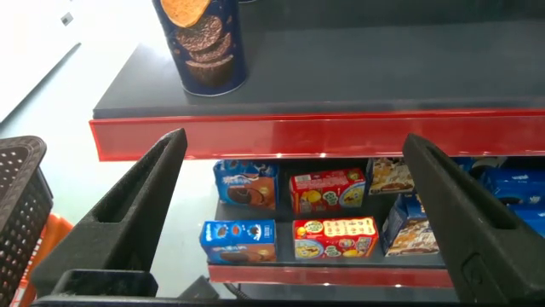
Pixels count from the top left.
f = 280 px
Lengthwise, the red box at (332, 238) comes in at around 140 millimeters.
The distance from the camera to the blue can at (199, 21) is 202 millimeters.
For the red box at (332, 238) versus the red shelf-edge strip at (498, 131), the deeper object is the red box.
Along the camera's viewing axis, the dark basket is 269 millimeters out.
